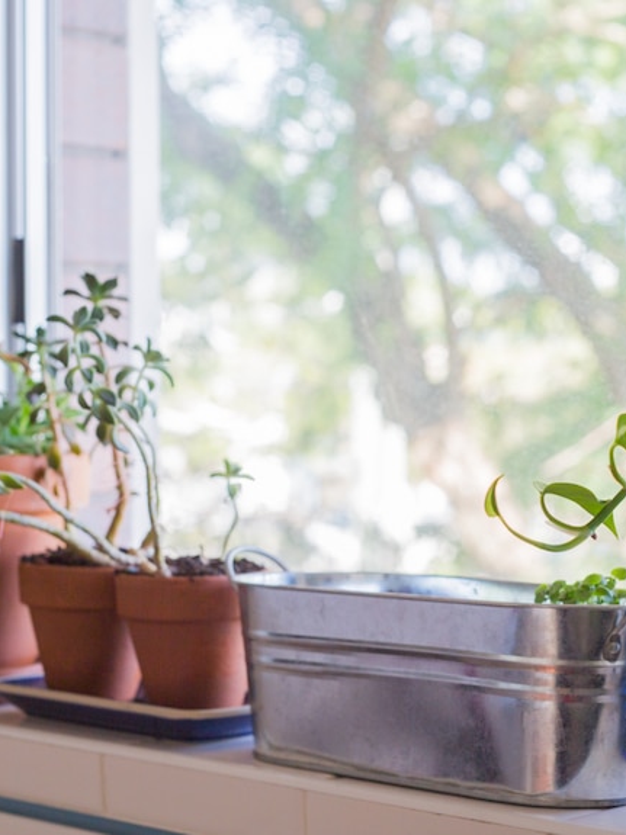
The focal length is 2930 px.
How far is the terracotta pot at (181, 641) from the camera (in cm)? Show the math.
Edge pixels: (184, 576), (184, 709)
Real span ≈ 8.2 cm
Apparent span = 709 - 576 = 133 px
Depth = focal length · real span / apparent span = 2930 · 8.2 / 133 = 180.6 cm
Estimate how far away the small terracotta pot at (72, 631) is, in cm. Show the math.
Edge pixels: (23, 560), (134, 699)
Real span ≈ 11.2 cm
Apparent span = √((134 - 23)² + (699 - 560)²) = 178 px
Depth = focal length · real span / apparent span = 2930 · 11.2 / 178 = 184.4 cm
